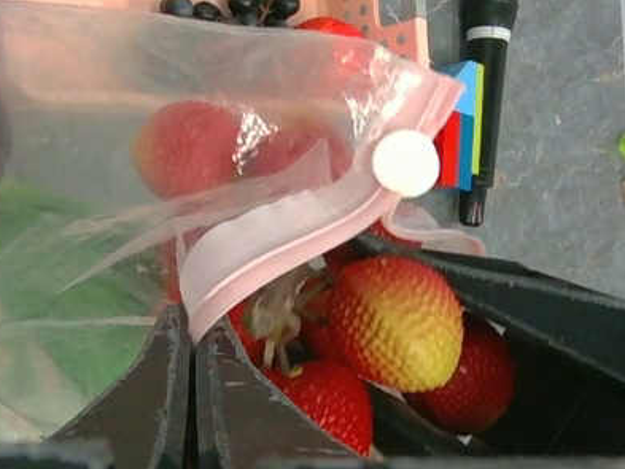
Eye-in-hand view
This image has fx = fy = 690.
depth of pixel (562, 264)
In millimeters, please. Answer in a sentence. Measured from the camera, pixel (562, 264) is 759 mm away.
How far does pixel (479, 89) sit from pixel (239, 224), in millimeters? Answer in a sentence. Taking depth into account, pixel (239, 224) and pixel (479, 89) are 513 mm apart.
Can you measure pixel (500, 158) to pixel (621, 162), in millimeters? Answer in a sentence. The segment joining pixel (500, 158) and pixel (621, 162) has a length of 233 mm.
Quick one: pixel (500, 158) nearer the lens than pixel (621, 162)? Yes.
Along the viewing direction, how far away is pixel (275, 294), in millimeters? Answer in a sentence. The estimated depth of pixel (275, 294) from the camera is 187 mm.
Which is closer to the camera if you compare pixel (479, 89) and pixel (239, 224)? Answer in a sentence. Looking at pixel (479, 89) and pixel (239, 224), what sits nearer the lens is pixel (239, 224).
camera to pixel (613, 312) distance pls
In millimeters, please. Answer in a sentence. The distance from the camera to pixel (613, 312) is 193 mm.
